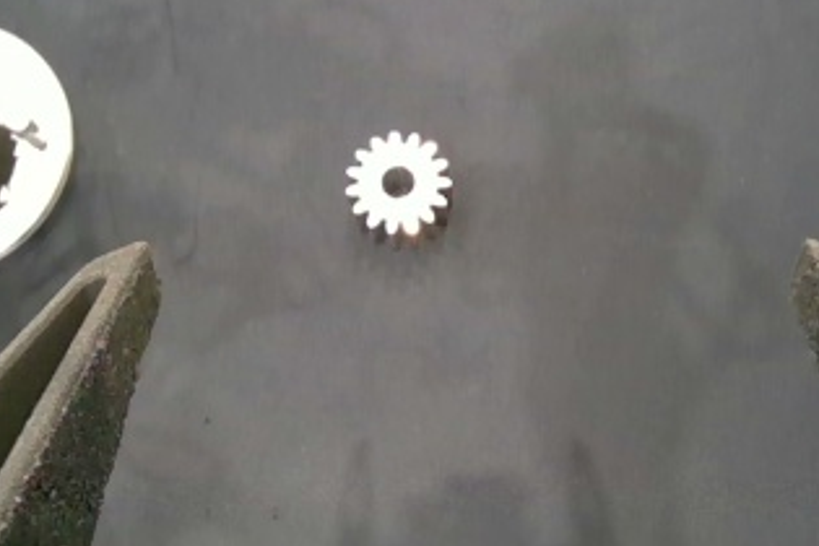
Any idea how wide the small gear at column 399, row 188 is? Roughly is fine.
Roughly 5 cm.
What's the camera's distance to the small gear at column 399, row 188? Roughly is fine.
Roughly 42 cm.
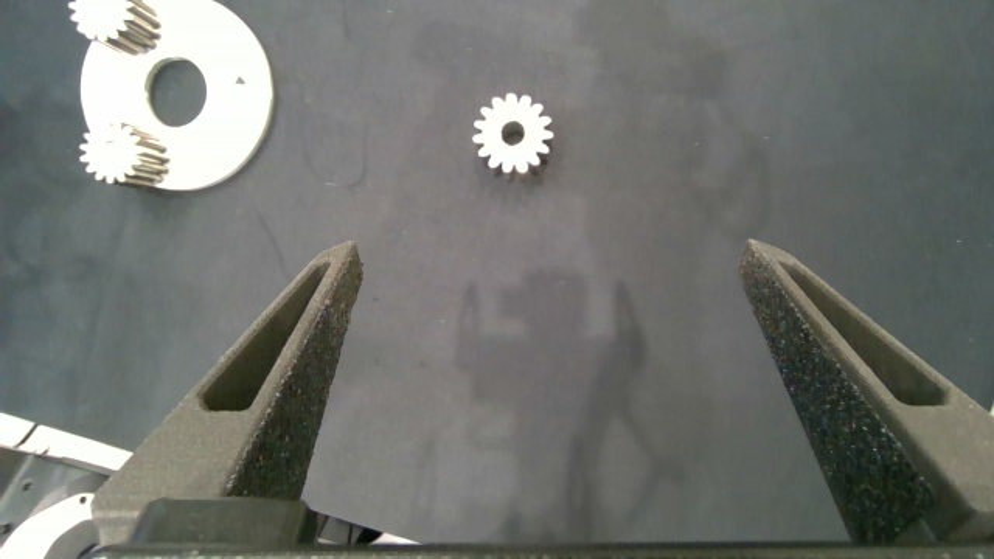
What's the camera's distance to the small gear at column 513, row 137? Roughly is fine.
Roughly 34 cm.
